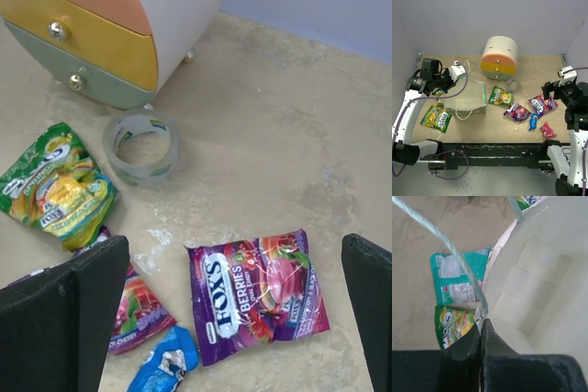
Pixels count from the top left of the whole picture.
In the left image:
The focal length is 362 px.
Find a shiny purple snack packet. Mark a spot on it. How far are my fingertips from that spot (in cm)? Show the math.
Where the fingertips would meet: pixel (234, 241), depth ≈ 15.0 cm
Shiny purple snack packet: pixel (258, 289), depth ≈ 40.5 cm
Ahead = object depth - fingertip depth = 40.5 - 15.0 = 25.5 cm
Right of the fingertips ≈ 2.5 cm
Down from the fingertips ≈ 8.1 cm
Total distance = √(ahead² + right² + down²) = √(25.5² + 2.5² + 8.1²) = 26.9 cm
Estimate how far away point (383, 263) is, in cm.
10.9
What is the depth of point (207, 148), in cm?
51.9
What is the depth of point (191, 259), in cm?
43.3
